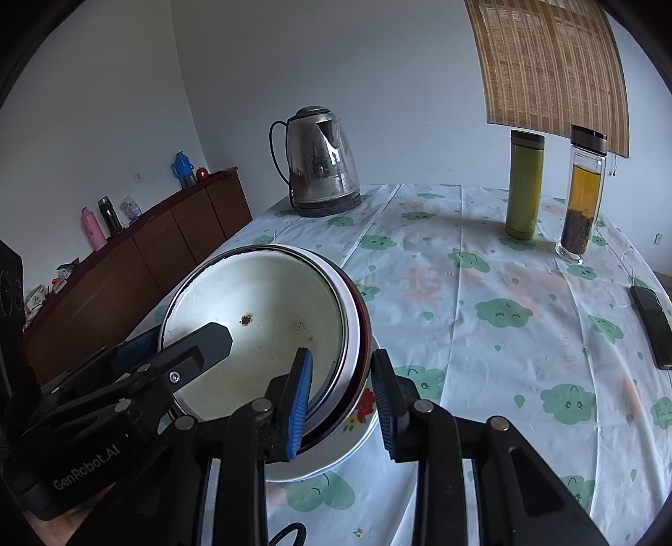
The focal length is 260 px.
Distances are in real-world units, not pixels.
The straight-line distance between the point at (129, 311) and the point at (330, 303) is 1.97 metres.
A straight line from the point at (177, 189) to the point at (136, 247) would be 0.91 metres long.
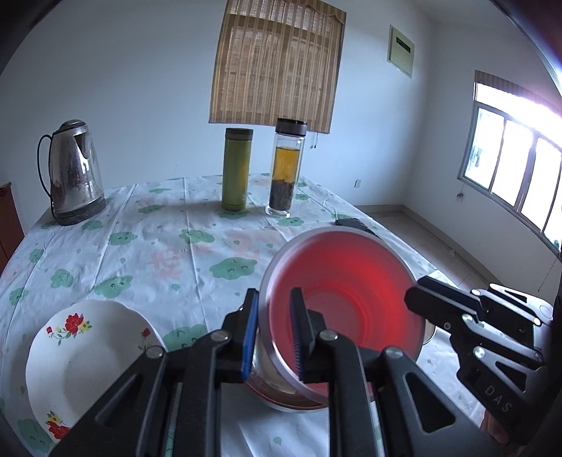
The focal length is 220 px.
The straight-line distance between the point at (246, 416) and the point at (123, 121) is 1.83 metres.
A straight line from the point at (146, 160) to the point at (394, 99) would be 2.79 metres long.
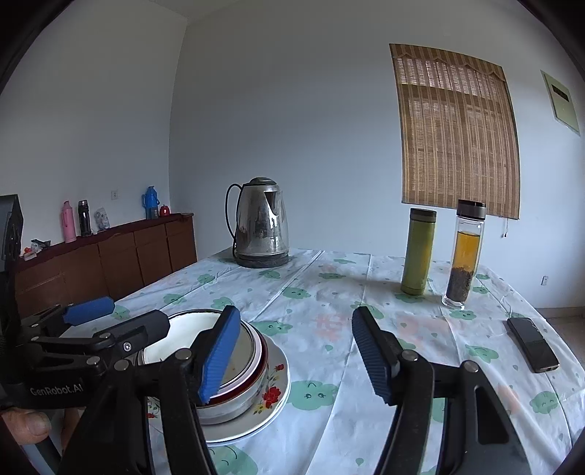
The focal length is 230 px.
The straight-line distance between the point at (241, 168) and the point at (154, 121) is 1.42 metres.
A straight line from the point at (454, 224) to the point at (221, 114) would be 2.41 metres long.
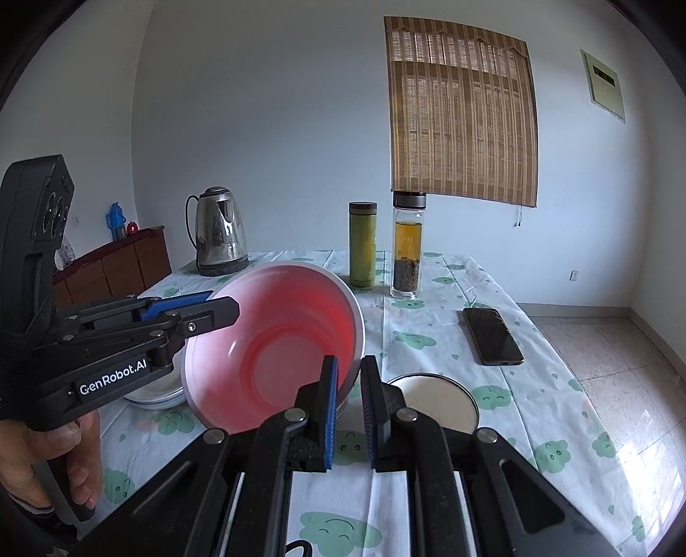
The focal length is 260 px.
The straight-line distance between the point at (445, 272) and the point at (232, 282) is 0.60 metres.
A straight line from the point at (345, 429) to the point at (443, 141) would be 1.91 metres long.
